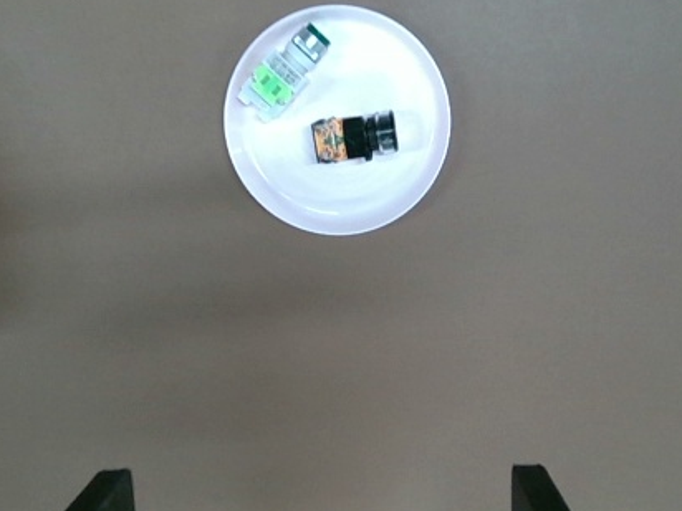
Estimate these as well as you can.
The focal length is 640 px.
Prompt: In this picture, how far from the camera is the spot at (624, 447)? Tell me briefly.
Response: Seen from the camera, the spot at (624, 447) lies at a depth of 59.4 cm.

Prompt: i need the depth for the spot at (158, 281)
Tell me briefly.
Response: Measured from the camera, the spot at (158, 281) is 58.0 cm away.

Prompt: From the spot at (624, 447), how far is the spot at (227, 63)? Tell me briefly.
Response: The distance from the spot at (624, 447) to the spot at (227, 63) is 50.0 cm.

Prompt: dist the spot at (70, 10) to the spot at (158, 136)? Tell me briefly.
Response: The Euclidean distance from the spot at (70, 10) to the spot at (158, 136) measures 12.1 cm.

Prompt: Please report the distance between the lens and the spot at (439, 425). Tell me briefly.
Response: The spot at (439, 425) lies at roughly 59.9 cm from the camera.

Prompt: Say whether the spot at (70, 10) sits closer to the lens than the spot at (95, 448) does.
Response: Yes.

